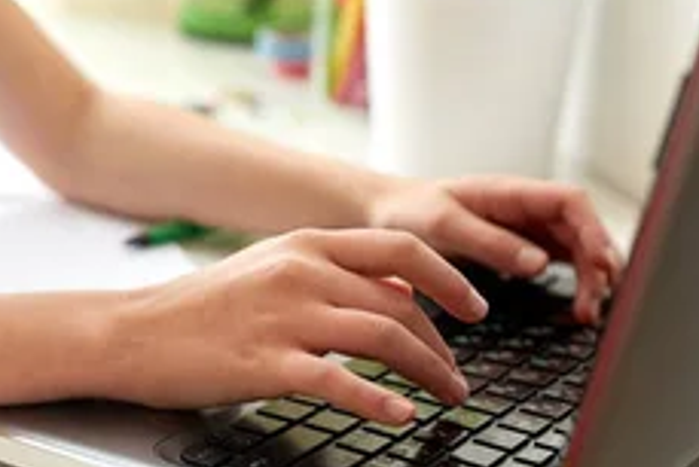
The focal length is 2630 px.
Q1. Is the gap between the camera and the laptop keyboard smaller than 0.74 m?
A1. no

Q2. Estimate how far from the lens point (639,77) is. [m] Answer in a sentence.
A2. Along the camera's viewing axis, point (639,77) is 1.46 m out.

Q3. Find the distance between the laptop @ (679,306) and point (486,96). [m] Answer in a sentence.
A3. The straight-line distance between the laptop @ (679,306) and point (486,96) is 0.54 m.

